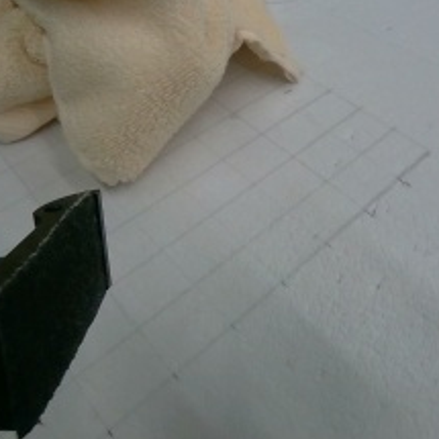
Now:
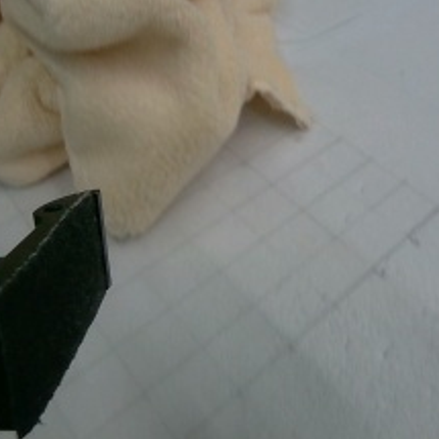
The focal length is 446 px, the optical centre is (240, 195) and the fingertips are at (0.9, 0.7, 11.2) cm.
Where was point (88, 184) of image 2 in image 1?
[78, 131]
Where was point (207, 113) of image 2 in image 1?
[194, 52]
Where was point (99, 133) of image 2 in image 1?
[86, 76]
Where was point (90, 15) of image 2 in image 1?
out of view
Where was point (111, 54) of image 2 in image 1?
out of view
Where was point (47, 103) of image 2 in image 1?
[34, 54]
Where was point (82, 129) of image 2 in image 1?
[69, 72]
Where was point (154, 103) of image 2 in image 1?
[140, 43]
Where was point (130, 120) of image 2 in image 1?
[116, 61]
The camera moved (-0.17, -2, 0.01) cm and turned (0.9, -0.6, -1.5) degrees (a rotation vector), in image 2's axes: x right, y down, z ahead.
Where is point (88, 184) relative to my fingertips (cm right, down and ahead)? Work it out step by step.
Same point in image 1: (78, 131)
Lens distortion: small
Corrected for the turn = (78, 131) rotated by (-0.9, 0.6, 1.5) degrees = (85, 134)
Parallax in y = 134 − 184 = -50 px
Pixels from centre = 134 − 195 = -61 px
Depth = (focal length × move down − pixels from centre × move ahead) ÷ parallax = (446 × (-2) − (-61) × 0.01) ÷ (-50) = (-892 − (-0.61)) ÷ (-50) = -891.39 ÷ (-50) = 17.8 cm
Right of the camera = (x − centre x) × depth ÷ focal length = (88 − 240) × 17.8 ÷ 446 = -6.1 cm
Down from the camera = (y − centre y) × depth ÷ focal length = (184 − 195) × 17.8 ÷ 446 = -0.4 cm
Offset = (right, down, depth) − fingertips = (-6.1, -0.4, 17.8) − (0.9, 0.7, 11.2) = (-7.0, -1.1, 6.6) cm
Between the fingers? no
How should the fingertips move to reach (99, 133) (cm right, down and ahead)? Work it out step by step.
Same point in image 1: (86, 76)
Lens distortion: small
Corrected for the turn = (86, 76) rotated by (-0.9, 0.6, 1.5) degrees = (95, 80)
Parallax in y = 80 − 133 = -53 px
Pixels from centre = 80 − 195 = -115 px
Depth = (focal length × move down − pixels from centre × move ahead) ÷ parallax = (446 × (-2) − (-115) × 0.01) ÷ (-53) = (-892 − (-1.15)) ÷ (-53) = -890.85 ÷ (-53) = 16.8 cm
Right of the camera = (x − centre x) × depth ÷ focal length = (99 − 240) × 16.8 ÷ 446 = -5.3 cm
Down from the camera = (y − centre y) × depth ÷ focal length = (133 − 195) × 16.8 ÷ 446 = -2.3 cm
Offset = (right, down, depth) − fingertips = (-5.3, -2.3, 16.8) − (0.9, 0.7, 11.2) = (-6.2, -3.0, 5.6) cm
Between the fingers? no
